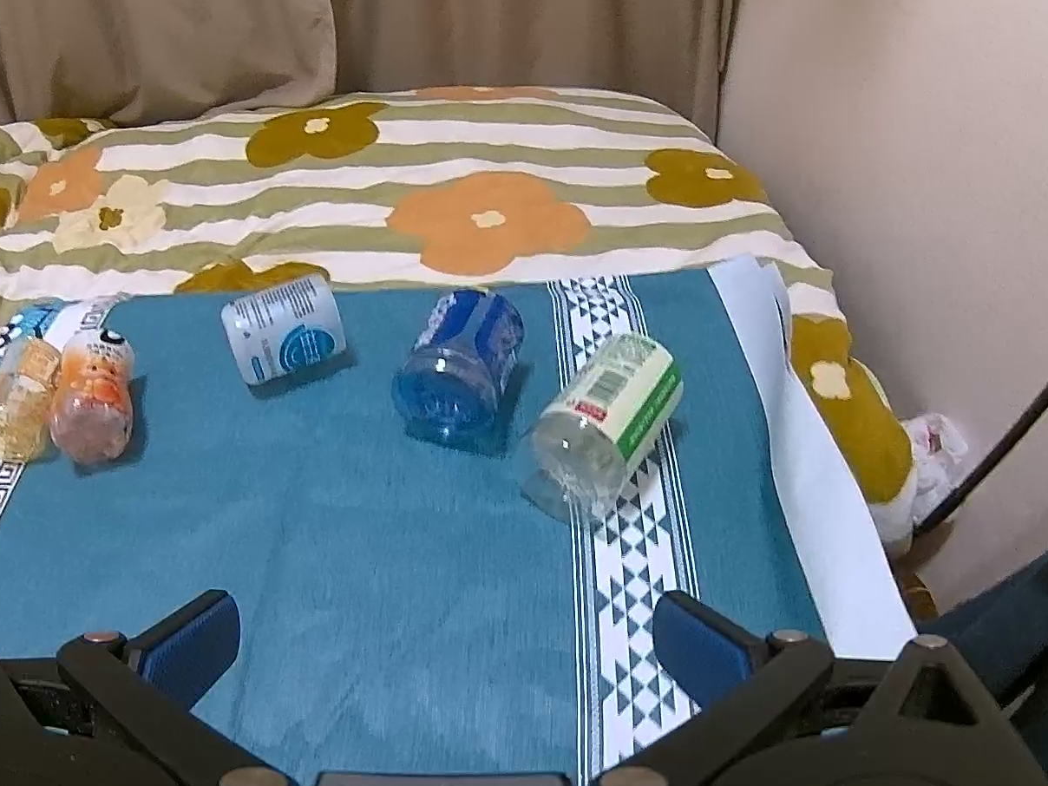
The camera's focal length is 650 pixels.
Question: Suppose a hand passes sideways just in front of the lens, blocking the yellow cup at [17, 405] later than the blue label at [292, 344]. From which side, left or right, did it enter? Return JSON.
Answer: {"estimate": "right"}

Question: If we cropped this photo down to only its left half, would the yellow cup at [17, 405] still be in it? Return JSON.
Answer: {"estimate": "yes"}

Question: If you sort the blue label at [292, 344] and the orange cup at [94, 405] by x ascending, which is at index 0, the blue label at [292, 344] or the orange cup at [94, 405]? Return JSON.
Answer: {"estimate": "the orange cup"}

Question: To retreat from the teal cloth at [345, 561], should a gripper at the image's centre head right or left in the picture? Return JSON.
Answer: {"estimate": "right"}

